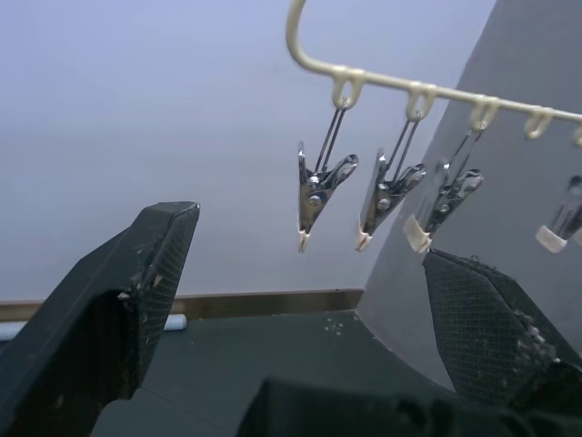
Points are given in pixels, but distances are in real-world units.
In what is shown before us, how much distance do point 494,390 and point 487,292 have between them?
2.0 cm

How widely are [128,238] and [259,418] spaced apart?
45mm

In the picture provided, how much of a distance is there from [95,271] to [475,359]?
0.083 meters

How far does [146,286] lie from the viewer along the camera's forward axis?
0.224 ft

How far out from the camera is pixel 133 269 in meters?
0.069

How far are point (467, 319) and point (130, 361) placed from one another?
0.075m

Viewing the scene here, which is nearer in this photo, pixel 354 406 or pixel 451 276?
pixel 354 406

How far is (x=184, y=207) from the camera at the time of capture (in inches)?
3.55

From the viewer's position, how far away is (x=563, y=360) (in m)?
0.062

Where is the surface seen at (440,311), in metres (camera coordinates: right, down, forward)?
(0.040, 0.025, 0.096)

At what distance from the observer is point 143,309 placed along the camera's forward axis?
0.221 ft

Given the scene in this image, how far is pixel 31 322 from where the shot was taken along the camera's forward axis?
2.64 inches

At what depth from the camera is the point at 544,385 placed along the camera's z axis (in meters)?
0.063

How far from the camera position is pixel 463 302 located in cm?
8.6

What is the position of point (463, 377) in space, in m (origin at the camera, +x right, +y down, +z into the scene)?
(0.040, 0.037, 0.082)

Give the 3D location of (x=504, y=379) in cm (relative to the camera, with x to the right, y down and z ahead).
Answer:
(4.3, 3.2, 7.1)

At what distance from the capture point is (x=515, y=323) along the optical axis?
70 mm

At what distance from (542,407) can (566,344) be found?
1.2cm
